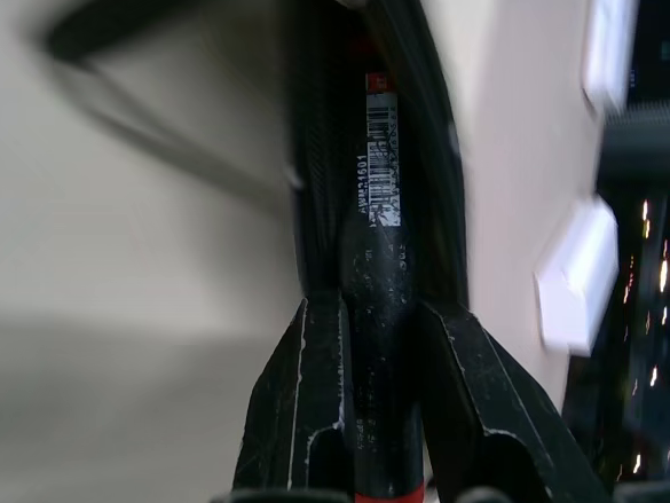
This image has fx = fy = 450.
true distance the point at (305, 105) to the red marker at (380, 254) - 36 millimeters
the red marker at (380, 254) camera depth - 91 millimeters
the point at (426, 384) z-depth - 82 millimeters
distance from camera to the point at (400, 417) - 87 millimeters
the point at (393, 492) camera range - 89 millimeters
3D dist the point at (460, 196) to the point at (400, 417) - 48 millimeters
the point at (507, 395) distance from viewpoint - 63 millimeters
